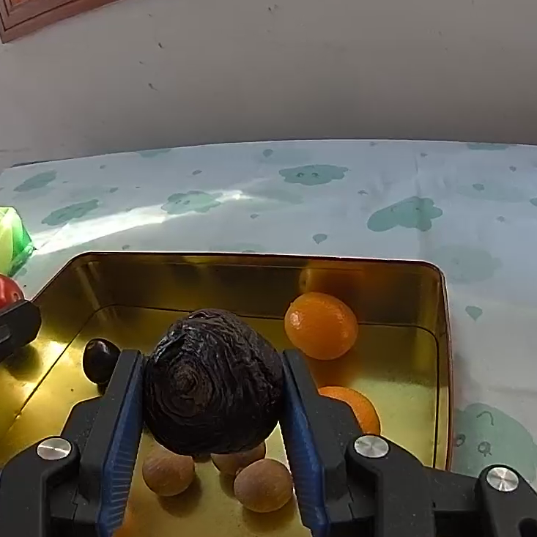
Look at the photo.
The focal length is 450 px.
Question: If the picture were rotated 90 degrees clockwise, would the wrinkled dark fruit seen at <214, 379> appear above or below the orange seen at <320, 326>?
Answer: above

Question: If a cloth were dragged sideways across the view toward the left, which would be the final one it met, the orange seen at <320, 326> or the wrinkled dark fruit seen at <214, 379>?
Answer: the wrinkled dark fruit

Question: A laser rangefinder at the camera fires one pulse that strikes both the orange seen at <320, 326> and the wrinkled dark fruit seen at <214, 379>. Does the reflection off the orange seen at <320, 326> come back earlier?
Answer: no

